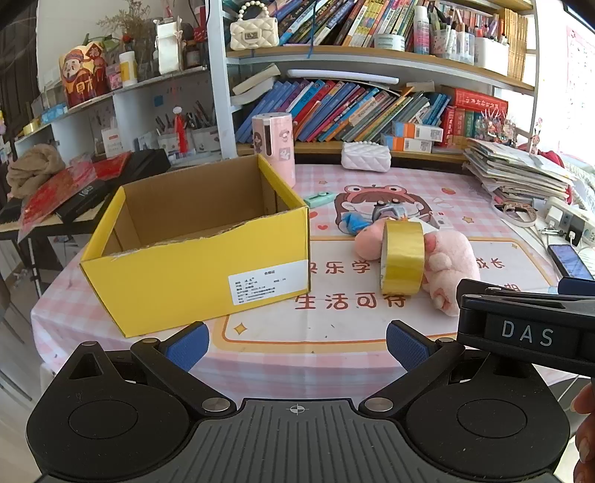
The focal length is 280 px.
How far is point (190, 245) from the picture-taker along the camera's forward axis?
0.24 m

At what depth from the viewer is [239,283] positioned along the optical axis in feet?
0.94

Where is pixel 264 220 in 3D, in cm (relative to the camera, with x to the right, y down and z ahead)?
(-3.1, -3.3, 25.4)

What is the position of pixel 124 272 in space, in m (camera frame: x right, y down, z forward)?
(-0.168, 0.016, 0.228)

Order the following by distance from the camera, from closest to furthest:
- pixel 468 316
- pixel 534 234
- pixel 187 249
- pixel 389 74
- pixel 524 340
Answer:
pixel 524 340
pixel 468 316
pixel 187 249
pixel 534 234
pixel 389 74

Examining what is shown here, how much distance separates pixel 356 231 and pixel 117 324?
0.35 metres

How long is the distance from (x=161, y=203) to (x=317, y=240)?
25.7 cm

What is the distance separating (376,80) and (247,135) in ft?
1.33

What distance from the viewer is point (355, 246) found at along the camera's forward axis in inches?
14.90

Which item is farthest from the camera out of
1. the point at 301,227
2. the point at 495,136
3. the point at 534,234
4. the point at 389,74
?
the point at 389,74

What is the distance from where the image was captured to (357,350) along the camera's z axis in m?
0.27

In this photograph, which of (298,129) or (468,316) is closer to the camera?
(468,316)

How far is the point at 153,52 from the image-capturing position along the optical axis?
62.3 centimetres

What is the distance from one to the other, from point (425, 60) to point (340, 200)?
46.3 centimetres

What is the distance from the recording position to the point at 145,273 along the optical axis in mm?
237

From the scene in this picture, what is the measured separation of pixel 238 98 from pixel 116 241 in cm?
54.6

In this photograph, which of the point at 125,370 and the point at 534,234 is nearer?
the point at 125,370

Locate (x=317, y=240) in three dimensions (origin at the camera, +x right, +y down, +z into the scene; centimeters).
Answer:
(2.8, -2.5, 42.4)

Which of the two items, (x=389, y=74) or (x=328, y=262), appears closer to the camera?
(x=328, y=262)

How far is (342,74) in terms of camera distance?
2.032 ft

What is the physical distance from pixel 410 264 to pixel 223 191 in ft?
1.00

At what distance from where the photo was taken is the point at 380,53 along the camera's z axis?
53.7cm

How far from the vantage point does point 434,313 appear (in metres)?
0.30
